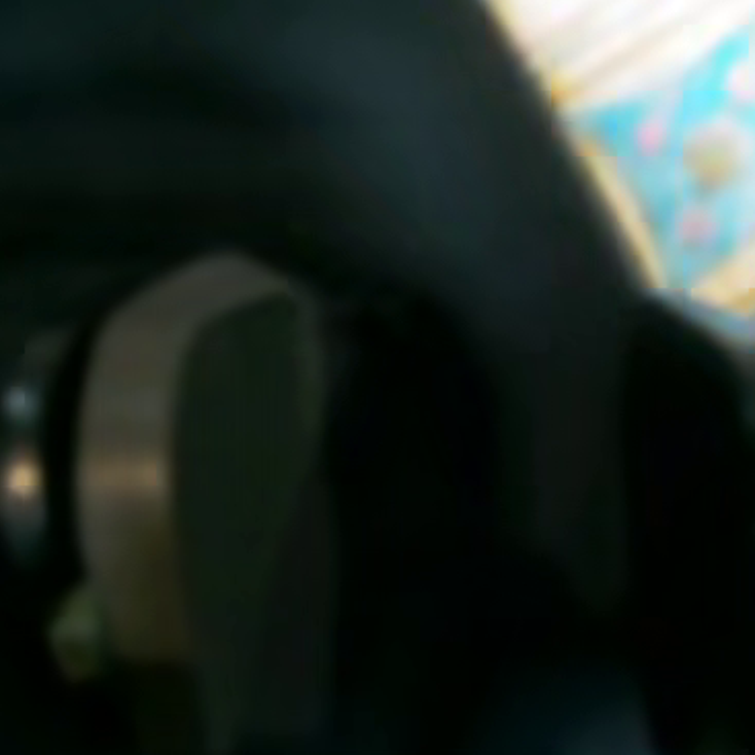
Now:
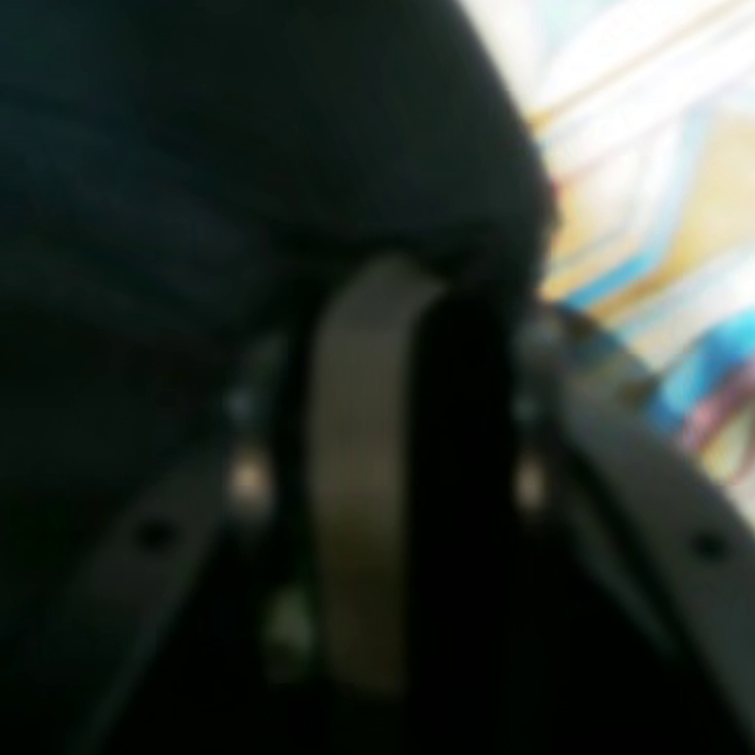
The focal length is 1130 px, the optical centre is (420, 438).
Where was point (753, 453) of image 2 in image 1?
out of view
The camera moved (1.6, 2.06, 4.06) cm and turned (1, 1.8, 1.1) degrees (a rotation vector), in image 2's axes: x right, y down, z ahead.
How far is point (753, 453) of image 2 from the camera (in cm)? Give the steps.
Match in image 1: out of view, so can't triangulate
Depth by eye ≈ 11.6 cm
